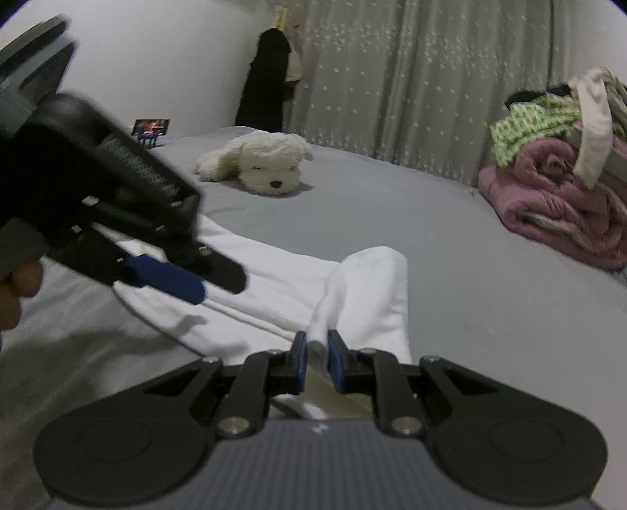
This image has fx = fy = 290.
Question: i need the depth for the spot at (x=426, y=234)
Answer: I'd estimate 0.465m.

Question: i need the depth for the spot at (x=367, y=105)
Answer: I'd estimate 2.206m.

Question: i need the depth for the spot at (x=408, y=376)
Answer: I'd estimate 0.086m.

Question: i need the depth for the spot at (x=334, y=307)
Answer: I'd estimate 0.170m.

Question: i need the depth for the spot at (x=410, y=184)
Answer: I'd estimate 0.872m.

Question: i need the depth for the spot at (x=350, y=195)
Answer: I'd estimate 0.599m.

